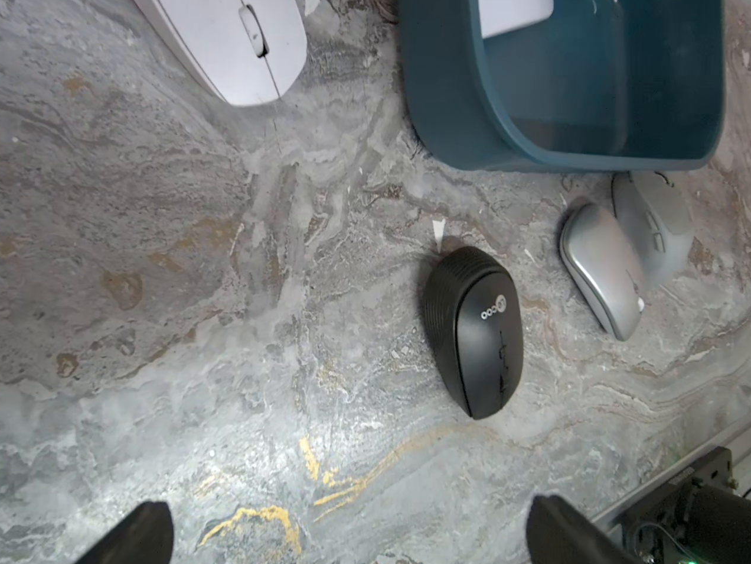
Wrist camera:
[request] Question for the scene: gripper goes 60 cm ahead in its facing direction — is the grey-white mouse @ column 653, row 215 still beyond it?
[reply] No.
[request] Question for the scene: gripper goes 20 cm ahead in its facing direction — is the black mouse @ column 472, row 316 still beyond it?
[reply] No.
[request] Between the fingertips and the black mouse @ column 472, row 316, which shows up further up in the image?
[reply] The black mouse @ column 472, row 316.
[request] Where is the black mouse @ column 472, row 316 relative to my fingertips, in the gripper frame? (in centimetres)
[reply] 6.5 cm to the right; 2.2 cm down; 11.9 cm forward.
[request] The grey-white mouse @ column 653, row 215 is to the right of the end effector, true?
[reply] Yes.
